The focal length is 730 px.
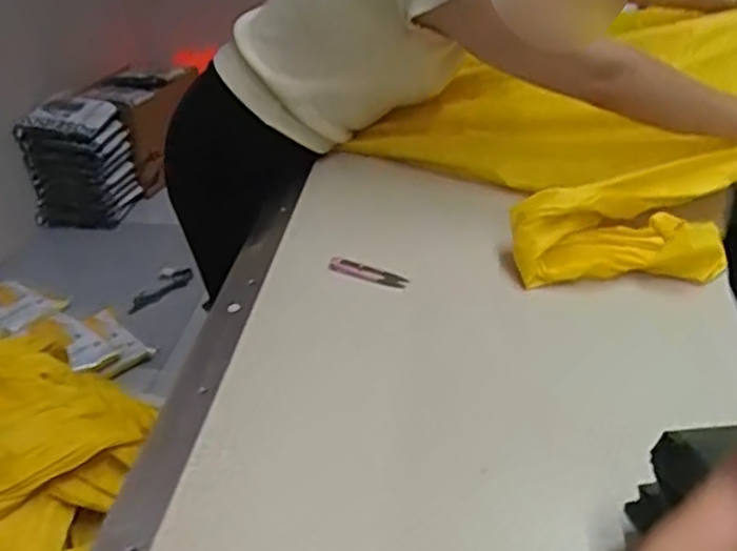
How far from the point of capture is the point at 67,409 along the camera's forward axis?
1147 mm

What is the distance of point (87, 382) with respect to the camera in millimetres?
1198

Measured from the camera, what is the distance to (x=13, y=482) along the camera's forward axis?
110.7 centimetres

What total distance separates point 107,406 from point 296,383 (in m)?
0.49

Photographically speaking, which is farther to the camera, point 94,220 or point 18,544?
point 94,220

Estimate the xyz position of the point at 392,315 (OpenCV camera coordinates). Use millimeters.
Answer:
(27, 47, 843)

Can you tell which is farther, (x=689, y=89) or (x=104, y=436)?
(x=104, y=436)

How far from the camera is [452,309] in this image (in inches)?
33.20

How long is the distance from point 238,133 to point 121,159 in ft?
5.54

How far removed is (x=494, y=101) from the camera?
115.5 cm

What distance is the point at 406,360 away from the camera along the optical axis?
0.83 metres

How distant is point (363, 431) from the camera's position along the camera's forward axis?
0.83 metres

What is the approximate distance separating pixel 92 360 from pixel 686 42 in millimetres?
1512

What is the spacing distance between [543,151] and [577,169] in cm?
5.8

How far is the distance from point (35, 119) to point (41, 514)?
1.59m

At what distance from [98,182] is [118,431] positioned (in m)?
1.60

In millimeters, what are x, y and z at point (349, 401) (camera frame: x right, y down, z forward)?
(-22, 141, 822)

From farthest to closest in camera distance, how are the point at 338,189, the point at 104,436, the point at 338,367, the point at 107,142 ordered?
1. the point at 107,142
2. the point at 104,436
3. the point at 338,189
4. the point at 338,367

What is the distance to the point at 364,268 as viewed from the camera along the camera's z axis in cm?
86.3

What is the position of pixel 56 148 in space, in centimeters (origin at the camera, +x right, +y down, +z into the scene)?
(-102.8, -41.8, 241.3)

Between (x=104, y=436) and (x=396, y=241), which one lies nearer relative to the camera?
(x=396, y=241)

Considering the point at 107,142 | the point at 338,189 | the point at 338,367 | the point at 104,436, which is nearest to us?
the point at 338,367

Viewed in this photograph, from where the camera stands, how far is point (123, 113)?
8.130 ft
